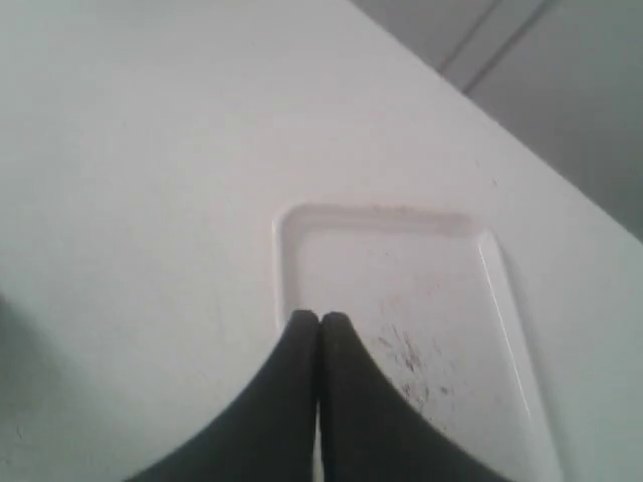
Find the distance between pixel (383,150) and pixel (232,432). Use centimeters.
38.0 centimeters.
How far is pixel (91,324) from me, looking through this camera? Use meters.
0.288 meters.
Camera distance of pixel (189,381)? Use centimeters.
29.3 centimeters.
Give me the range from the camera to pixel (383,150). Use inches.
17.0 inches.
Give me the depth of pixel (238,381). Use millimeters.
302 millimeters.
